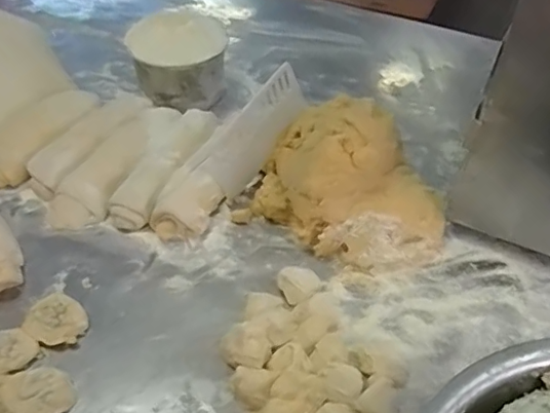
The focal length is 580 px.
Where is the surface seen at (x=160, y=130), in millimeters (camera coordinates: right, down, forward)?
(-158, -104, 798)

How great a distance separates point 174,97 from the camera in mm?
876

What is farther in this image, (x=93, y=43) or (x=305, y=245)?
(x=93, y=43)

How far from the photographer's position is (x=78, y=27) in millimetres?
1083

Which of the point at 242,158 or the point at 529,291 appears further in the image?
the point at 242,158

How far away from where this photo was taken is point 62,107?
2.708ft

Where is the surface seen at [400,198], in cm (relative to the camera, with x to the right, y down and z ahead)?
(15.0, -0.9, 69.2)

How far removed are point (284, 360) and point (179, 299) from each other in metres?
0.153

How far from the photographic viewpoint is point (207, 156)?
2.475 ft

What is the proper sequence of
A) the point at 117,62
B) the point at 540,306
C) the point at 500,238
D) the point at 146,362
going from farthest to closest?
the point at 117,62, the point at 500,238, the point at 540,306, the point at 146,362

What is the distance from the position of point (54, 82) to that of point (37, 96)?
33 millimetres

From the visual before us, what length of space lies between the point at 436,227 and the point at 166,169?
344mm

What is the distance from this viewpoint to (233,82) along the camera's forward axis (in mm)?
990

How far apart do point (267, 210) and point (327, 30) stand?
0.568m

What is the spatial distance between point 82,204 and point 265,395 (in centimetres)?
34.3

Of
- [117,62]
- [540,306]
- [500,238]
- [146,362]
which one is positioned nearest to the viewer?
[146,362]

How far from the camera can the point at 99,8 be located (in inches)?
45.65

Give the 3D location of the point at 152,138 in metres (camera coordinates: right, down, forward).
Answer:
(-0.168, -0.093, 0.789)

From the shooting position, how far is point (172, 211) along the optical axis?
0.702 metres

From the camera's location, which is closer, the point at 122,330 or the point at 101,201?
the point at 122,330

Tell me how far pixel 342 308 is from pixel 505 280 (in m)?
0.205

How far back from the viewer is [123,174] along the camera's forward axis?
747 millimetres

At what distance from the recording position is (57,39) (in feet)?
3.445
